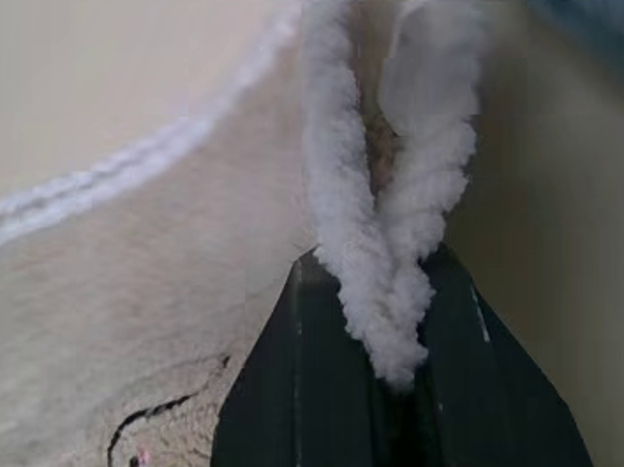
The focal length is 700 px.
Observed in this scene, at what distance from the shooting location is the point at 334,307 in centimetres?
7.2

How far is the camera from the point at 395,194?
0.263 ft

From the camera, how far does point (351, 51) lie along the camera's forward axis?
98 millimetres

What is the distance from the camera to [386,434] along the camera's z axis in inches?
2.51

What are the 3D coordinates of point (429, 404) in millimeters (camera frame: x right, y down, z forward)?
(11, 16, 65)

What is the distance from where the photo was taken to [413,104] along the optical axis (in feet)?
0.30

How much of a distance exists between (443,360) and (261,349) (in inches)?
0.70

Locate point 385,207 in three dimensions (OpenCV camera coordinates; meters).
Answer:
(0.008, -0.003, 0.079)

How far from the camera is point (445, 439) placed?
62 millimetres

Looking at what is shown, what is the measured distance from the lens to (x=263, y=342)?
7.1 cm

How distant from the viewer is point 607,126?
0.12m

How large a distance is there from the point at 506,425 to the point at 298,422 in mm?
19

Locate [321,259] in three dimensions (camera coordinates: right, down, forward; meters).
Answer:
(0.001, 0.003, 0.076)

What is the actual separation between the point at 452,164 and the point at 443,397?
31 mm

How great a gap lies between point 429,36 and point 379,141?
0.02 m

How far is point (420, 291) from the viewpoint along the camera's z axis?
0.07 meters
